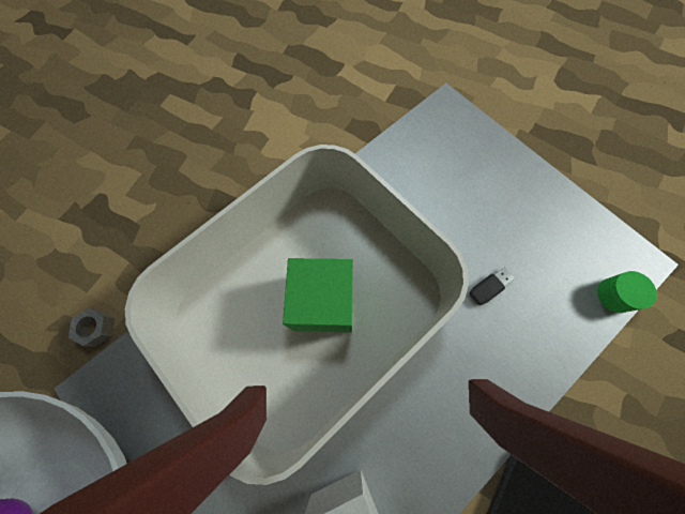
Of the block located at (319, 295) and the bin located at (238, 302), the one in front from the camera's view is the block.
Of point (491, 110) and the plug located at (490, 286), nearest the camera position is the plug located at (490, 286).
The estimated depth of the cylinder located at (627, 292) from the camera is 26 cm.
When point (630, 225) and point (238, 500) are compared by distance to the camera, the closer is point (238, 500).
